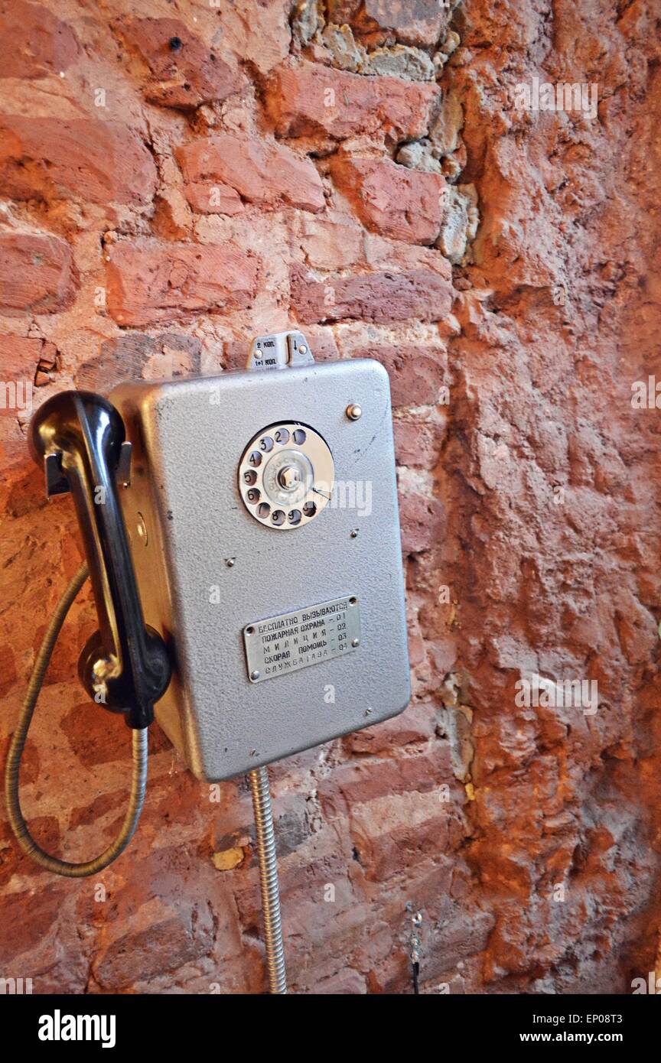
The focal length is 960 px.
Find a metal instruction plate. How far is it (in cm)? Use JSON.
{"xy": [302, 638], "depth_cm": 72.5}
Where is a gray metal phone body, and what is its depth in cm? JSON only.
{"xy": [261, 560], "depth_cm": 70.1}
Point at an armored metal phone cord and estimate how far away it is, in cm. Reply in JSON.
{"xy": [269, 880], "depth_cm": 78.0}
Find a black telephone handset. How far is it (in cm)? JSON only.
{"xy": [93, 490], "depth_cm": 65.0}
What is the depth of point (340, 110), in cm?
81.0
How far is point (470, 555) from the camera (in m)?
0.923
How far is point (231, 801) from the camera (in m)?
0.854
